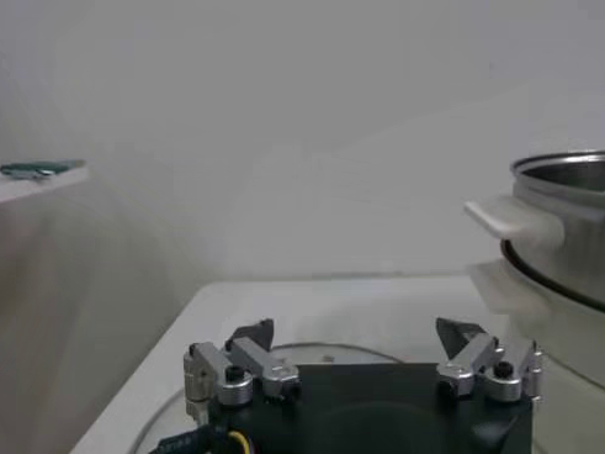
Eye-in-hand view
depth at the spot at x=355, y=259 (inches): 26.5
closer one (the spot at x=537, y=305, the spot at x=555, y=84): spot at x=537, y=305
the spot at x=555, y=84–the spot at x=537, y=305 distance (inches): 17.2
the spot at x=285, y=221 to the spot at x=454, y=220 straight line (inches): 10.8
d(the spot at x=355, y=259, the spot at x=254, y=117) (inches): 10.9
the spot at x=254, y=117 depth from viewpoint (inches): 24.6
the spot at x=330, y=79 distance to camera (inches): 23.5
